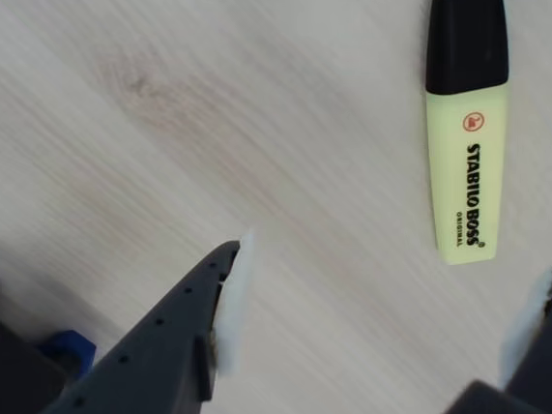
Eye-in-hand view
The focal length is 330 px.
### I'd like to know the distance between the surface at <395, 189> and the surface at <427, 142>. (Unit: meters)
about 0.030m

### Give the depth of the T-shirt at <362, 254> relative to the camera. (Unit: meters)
The camera can't see the T-shirt from here.

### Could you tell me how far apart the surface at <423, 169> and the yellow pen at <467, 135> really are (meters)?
about 0.027m

